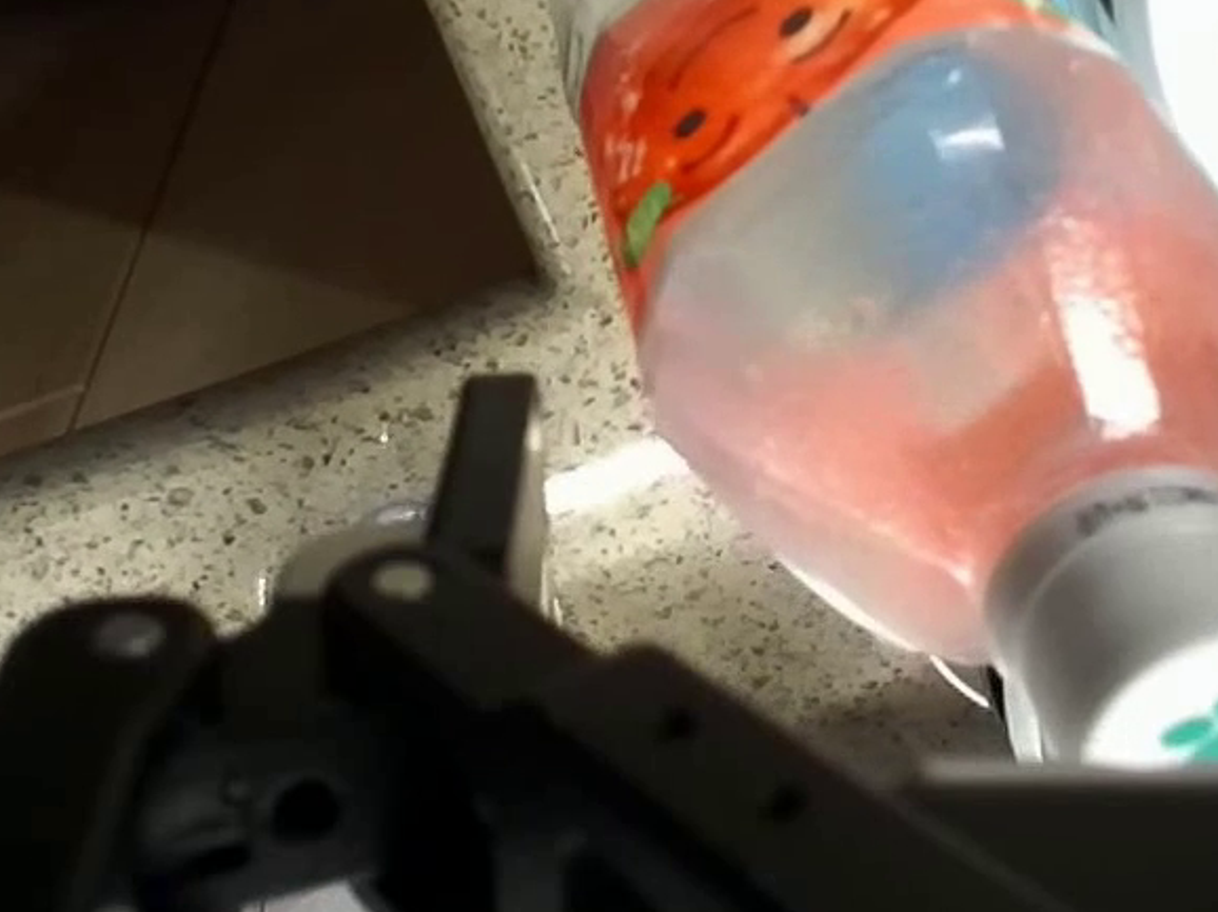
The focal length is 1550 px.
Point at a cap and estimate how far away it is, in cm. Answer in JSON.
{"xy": [1172, 656], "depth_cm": 14.3}
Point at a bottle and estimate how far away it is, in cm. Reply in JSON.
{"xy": [976, 333], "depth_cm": 17.4}
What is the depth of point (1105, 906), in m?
0.087
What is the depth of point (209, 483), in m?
0.470
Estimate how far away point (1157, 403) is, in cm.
16.9
